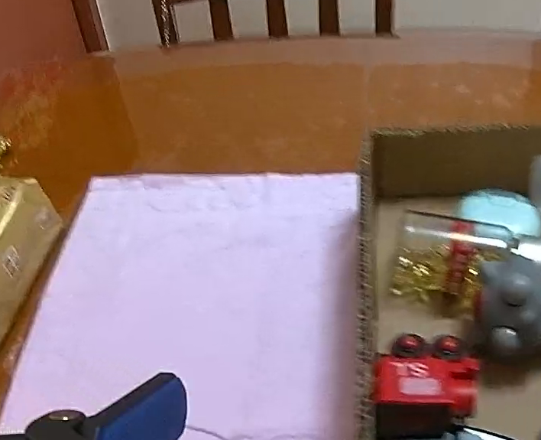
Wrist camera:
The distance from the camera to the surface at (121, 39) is 231.4 cm.
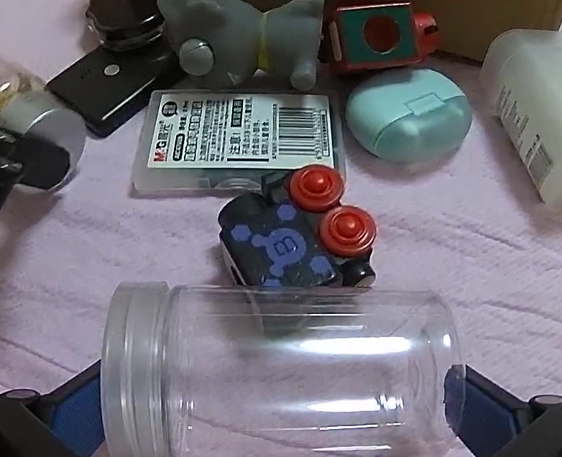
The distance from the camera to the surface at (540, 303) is 19.7 cm.
